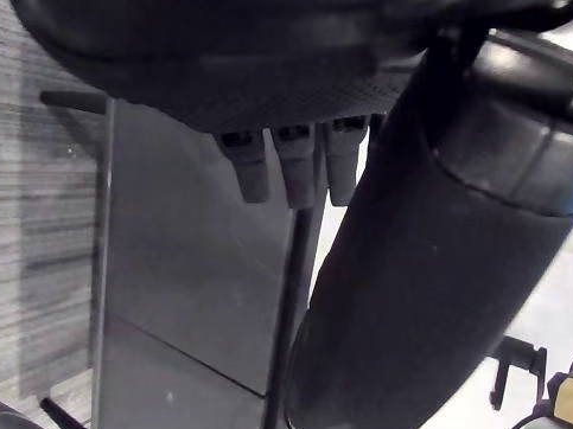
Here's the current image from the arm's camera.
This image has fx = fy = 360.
In this picture, how far from the camera is point (252, 242) in inches? Answer: Close to 18.0 inches.
Can you tell me whether point (475, 133) or point (58, 110) is closer to the camera? Answer: Pretty sure it's point (475, 133).
Estimate the real-world distance between point (252, 242) and point (422, 293). Measure in inches. Answer: Looks like 16.1 inches.
What's the length of the vector from point (440, 363) to point (191, 243) in inches? Answer: I'd say 19.1 inches.
How far back from the lens is point (422, 293) in inches? Answer: Looks like 2.0 inches.
what depth is point (440, 363) at
Measure in inches. Answer: Estimated at 2.2 inches.
What distance is point (191, 243) from the camera at in inches? Answer: Somewhere near 20.3 inches.
Estimate depth: point (352, 407). Measure in inches. Answer: Point (352, 407) sits about 2.6 inches away.
